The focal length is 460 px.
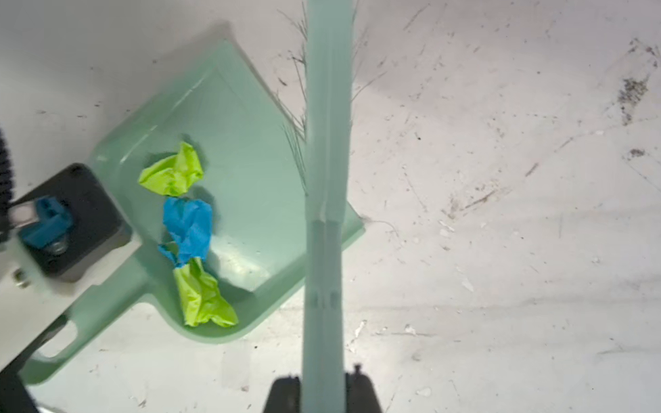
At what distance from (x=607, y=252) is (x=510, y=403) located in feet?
0.368

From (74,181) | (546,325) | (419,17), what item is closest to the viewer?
(74,181)

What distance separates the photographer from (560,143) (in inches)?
11.48

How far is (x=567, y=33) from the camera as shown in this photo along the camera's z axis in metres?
0.279

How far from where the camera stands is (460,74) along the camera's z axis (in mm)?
284

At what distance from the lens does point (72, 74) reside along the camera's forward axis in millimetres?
289

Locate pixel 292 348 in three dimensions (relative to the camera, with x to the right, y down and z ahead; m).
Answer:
(-0.026, 0.086, 0.321)

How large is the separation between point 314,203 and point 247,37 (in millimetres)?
212

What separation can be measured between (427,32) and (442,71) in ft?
0.081

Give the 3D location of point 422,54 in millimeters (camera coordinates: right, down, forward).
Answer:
(58, -92, 283)

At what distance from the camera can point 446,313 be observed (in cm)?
31.4

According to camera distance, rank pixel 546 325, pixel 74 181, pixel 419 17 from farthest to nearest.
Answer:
pixel 546 325
pixel 419 17
pixel 74 181

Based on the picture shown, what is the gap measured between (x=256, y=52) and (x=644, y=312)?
29.5cm

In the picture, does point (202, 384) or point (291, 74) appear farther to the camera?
point (202, 384)

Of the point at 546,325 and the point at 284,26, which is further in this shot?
the point at 546,325

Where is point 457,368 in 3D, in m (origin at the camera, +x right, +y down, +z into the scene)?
(0.083, 0.097, 0.321)

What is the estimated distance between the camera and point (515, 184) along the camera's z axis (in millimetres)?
297

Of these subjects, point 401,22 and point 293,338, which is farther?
point 293,338

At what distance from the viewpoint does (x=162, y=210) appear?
0.993 ft

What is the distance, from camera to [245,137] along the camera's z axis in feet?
0.967

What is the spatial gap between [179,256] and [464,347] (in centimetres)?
19.4

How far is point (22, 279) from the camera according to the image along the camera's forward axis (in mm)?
162

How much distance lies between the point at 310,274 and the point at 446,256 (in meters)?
0.223
